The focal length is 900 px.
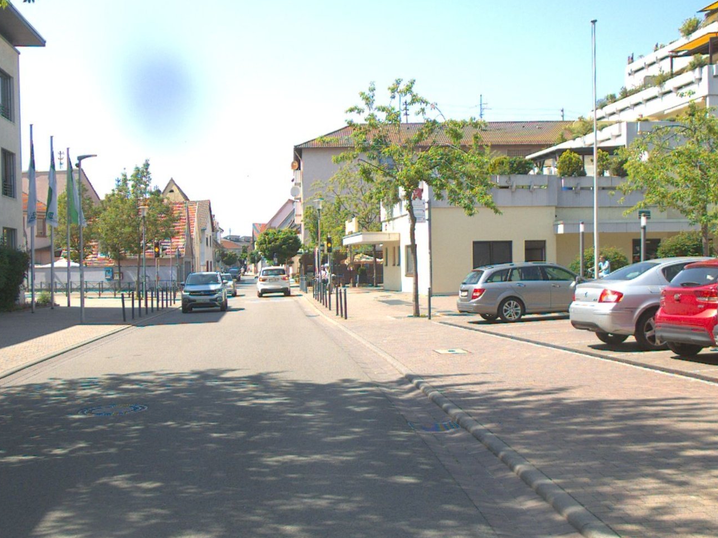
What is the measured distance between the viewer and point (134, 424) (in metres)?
8.73

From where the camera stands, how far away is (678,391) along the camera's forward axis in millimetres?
9520

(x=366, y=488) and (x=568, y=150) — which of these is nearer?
(x=366, y=488)

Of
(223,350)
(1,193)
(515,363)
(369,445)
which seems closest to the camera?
(369,445)

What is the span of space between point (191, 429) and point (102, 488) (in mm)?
2278

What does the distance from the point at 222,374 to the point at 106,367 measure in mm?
2463

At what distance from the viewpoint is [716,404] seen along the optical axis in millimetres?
9093

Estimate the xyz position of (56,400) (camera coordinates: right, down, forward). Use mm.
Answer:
(-3603, 1485, 10565)

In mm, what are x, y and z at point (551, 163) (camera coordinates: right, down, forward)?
(9850, -5150, 46666)

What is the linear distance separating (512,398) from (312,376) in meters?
3.34

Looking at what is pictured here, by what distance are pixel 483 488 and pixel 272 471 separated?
1572mm

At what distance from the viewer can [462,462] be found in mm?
7268

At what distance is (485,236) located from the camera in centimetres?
4216

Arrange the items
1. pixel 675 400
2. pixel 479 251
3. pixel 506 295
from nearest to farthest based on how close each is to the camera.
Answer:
pixel 675 400 < pixel 506 295 < pixel 479 251

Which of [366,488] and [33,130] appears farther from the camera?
[33,130]

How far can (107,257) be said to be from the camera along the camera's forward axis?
2921 inches

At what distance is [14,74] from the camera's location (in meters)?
40.2

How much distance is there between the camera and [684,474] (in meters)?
6.29

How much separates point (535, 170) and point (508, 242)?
8546 mm

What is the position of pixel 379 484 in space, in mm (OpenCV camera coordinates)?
(146, 1453, 6362)

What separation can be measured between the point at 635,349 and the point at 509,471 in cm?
828

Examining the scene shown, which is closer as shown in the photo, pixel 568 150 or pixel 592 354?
pixel 592 354

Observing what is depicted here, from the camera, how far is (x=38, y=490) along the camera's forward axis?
242 inches
